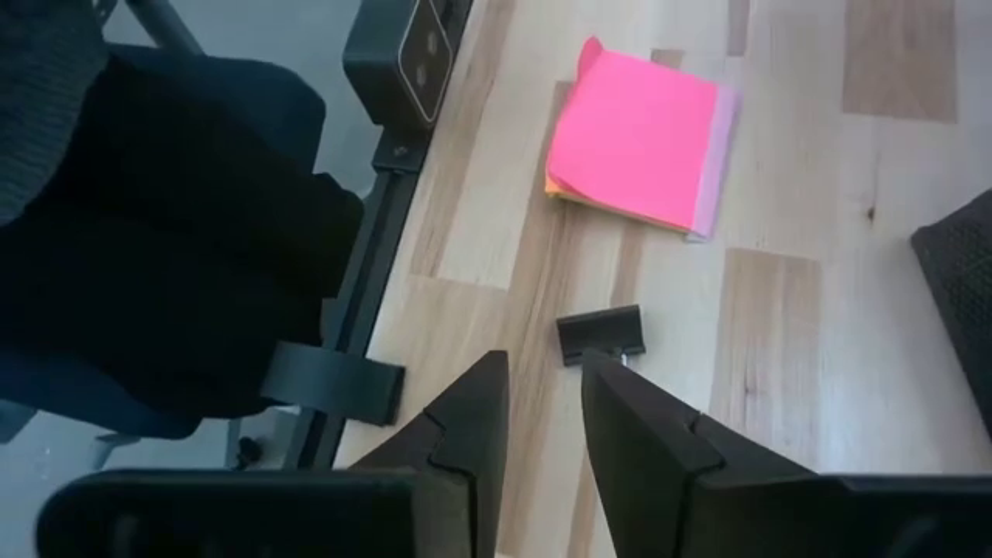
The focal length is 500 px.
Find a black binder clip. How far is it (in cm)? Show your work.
Position in the image: (599, 332)
Opposite edges: (560, 344), (641, 332)
Apparent span = √((641 − 560)² + (344 − 332)²) = 82 px
Physical span ≈ 3.3 cm
Depth = focal length × physical span ÷ apparent span = 500 × 3.3 ÷ 82 = 20.1 cm
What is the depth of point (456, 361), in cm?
21.1
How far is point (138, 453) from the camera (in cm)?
99.0
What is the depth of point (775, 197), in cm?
21.8
